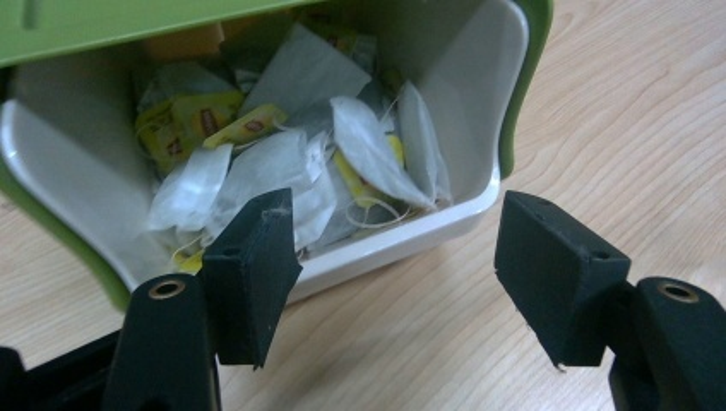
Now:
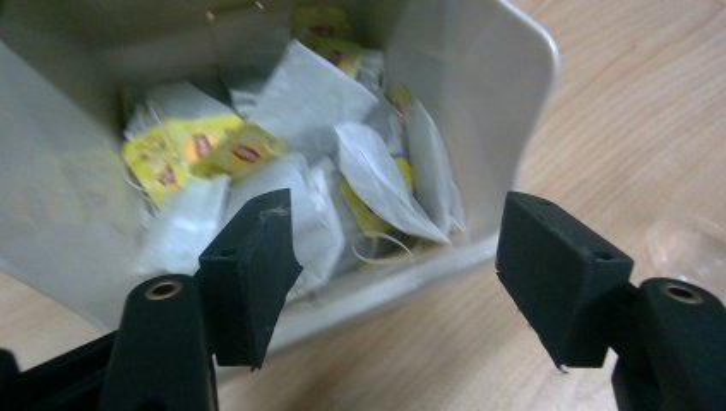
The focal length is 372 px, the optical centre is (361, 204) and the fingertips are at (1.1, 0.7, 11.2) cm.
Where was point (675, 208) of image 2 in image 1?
[719, 251]
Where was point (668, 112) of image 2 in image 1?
[707, 144]
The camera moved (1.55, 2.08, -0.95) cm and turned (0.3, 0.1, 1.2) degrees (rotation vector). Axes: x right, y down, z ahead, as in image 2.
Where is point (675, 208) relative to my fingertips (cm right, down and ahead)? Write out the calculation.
Same point in image 1: (719, 251)
Lens distortion: small
With the camera's turn undone = (719, 251) rotated by (-0.3, -0.1, -1.2) degrees = (719, 245)
Parallax in x = 719 - 675 = 44 px
Pixels from centre = 719 - 361 = 358 px
Depth = (focal length * move right - pixels from centre * move ahead) / parallax = (372 * 1.55 - 358 * (-0.95)) / 44 = (576.6 - (-340.1)) / 44 = 916.7 / 44 = 20.8 cm
Right of the camera: about 17.8 cm
Down from the camera: about 0.2 cm
From the fingertips = (right, down, depth) - fingertips = (17.8, 0.2, 20.8) - (1.1, 0.7, 11.2) = (16.7, -0.5, 9.6) cm
Is that point where the fingertips would close? no
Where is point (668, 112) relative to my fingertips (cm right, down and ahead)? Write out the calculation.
Same point in image 1: (707, 144)
Lens distortion: small
With the camera's turn undone = (707, 144) rotated by (-0.3, -0.1, -1.2) degrees = (704, 139)
Parallax in x = 704 - 668 = 36 px
Pixels from centre = 704 - 361 = 343 px
Depth = (focal length * move right - pixels from centre * move ahead) / parallax = (372 * 1.55 - 343 * (-0.95)) / 36 = (576.6 - (-325.85)) / 36 = 902.45 / 36 = 25.1 cm
Right of the camera: about 21.0 cm
Down from the camera: about -6.3 cm
From the fingertips = (right, down, depth) - fingertips = (21.0, -6.3, 25.1) - (1.1, 0.7, 11.2) = (19.9, -7.0, 13.9) cm
Is that point where the fingertips would close? no
